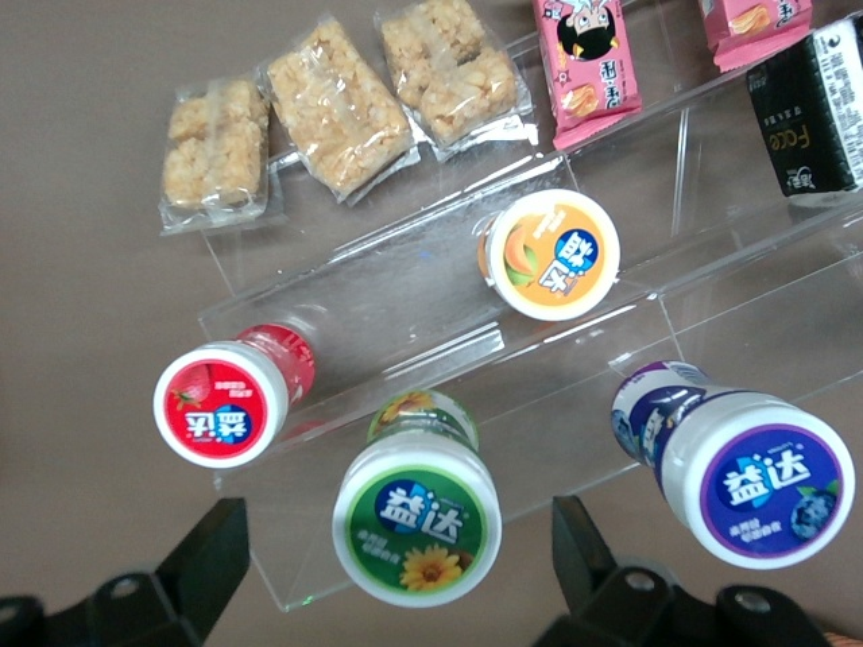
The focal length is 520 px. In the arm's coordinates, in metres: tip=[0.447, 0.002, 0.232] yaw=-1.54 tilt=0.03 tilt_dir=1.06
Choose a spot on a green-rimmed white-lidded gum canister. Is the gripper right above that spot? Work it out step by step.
Green-rimmed white-lidded gum canister: pixel (415, 518)
Going straight down, the gripper lands at: (407, 488)
Offset right in the image ≈ 0.003 m
Offset up in the image ≈ -0.010 m
Image right, in the arm's axes = (cos(yaw), sin(yaw)) = (cos(-1.54), sin(-1.54)) = (0.031, -1.000)
Image up, in the arm's axes = (-sin(yaw), cos(yaw)) = (1.000, 0.031)
Move = offset right · image right + offset up · image up = 0.003 · (0.031, -1.000) + (-0.010) · (1.000, 0.031) = (-0.010, -0.003) m
Goal = tip + move = (0.447, 0.002) + (-0.010, -0.003) = (0.437, -0.001) m
Length of the move = √((-0.010)² + (-0.003)²) = 0.010 m
Lined up (within 0.02 m)? 0.010 < 0.02, so yes
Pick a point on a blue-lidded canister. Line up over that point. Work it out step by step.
Blue-lidded canister: pixel (749, 472)
Going straight down, the gripper lands at: (407, 488)
Offset right in the image ≈ 0.108 m
Offset up in the image ≈ 0.004 m
Image right, in the arm's axes = (cos(yaw), sin(yaw)) = (cos(-1.54), sin(-1.54)) = (0.031, -1.000)
Image up, in the arm's axes = (-sin(yaw), cos(yaw)) = (1.000, 0.031)
Move = offset right · image right + offset up · image up = 0.108 · (0.031, -1.000) + 0.004 · (1.000, 0.031) = (0.007, -0.108) m
Goal = tip + move = (0.447, 0.002) + (0.007, -0.108) = (0.454, -0.106) m
Length of the move = √(0.007² + (-0.108)²) = 0.108 m
Already lined up (within 0.02 m)? 0.108 ≥ 0.02, so no
